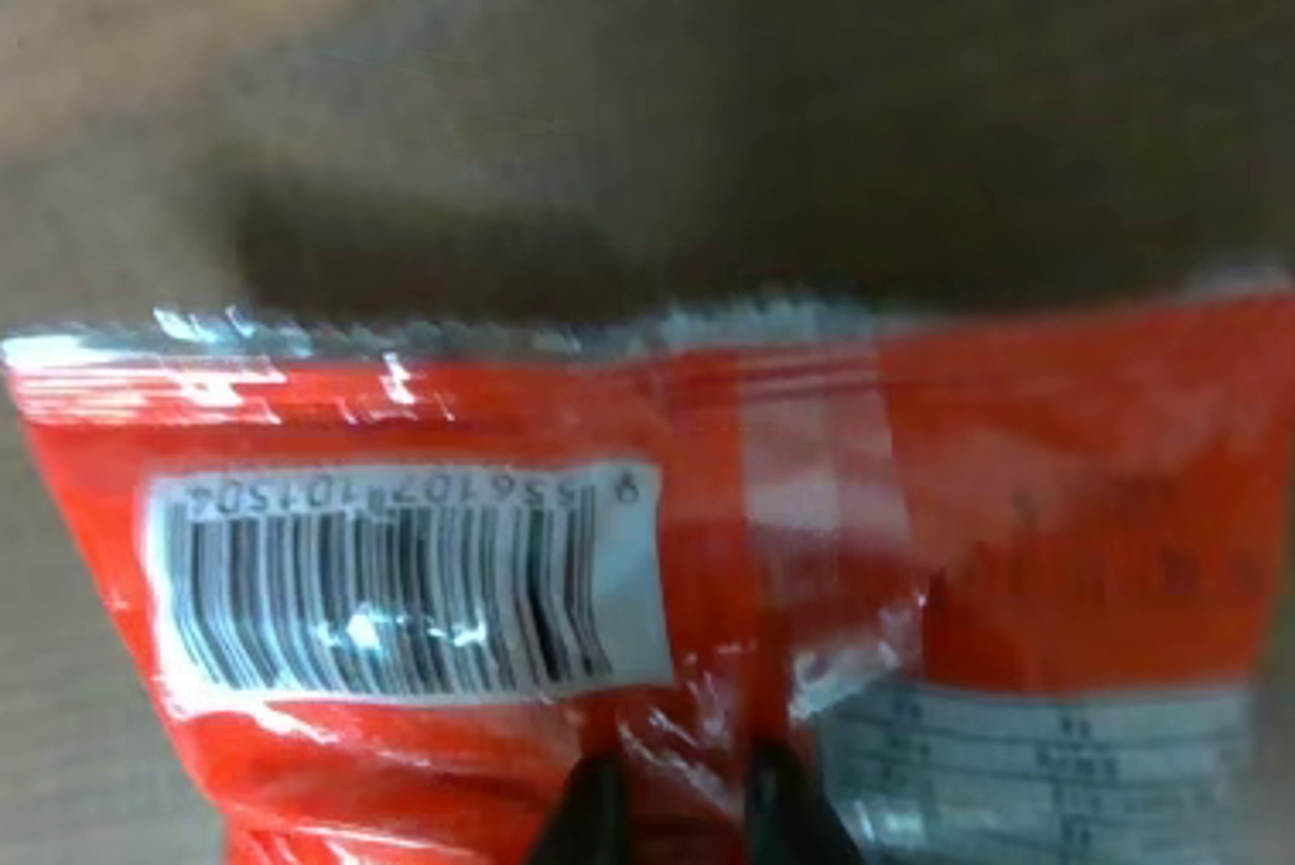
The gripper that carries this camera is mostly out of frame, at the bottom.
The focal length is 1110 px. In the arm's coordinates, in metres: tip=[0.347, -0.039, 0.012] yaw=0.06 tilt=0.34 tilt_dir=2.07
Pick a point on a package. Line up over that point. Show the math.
Package: at (486, 552)
Where the gripper would land: (661, 847)
Error right in the image ≈ -0.015 m
Error up in the image ≈ 0.026 m
Image right, in the arm's axes = (cos(yaw), sin(yaw)) = (cos(0.06), sin(0.06)) = (0.998, 0.060)
Image up, in the arm's axes = (-sin(yaw), cos(yaw)) = (-0.060, 0.998)
Move = error right · image right + error up · image up = -0.015 · (0.998, 0.060) + 0.026 · (-0.060, 0.998) = (-0.017, 0.025) m
Goal = tip + move = (0.347, -0.039) + (-0.017, 0.025) = (0.330, -0.014) m
Length of the move = √((-0.017)² + 0.025²) = 0.030 m
Lined up before moving (within 0.02 m)? 0.030 ≥ 0.02, so no
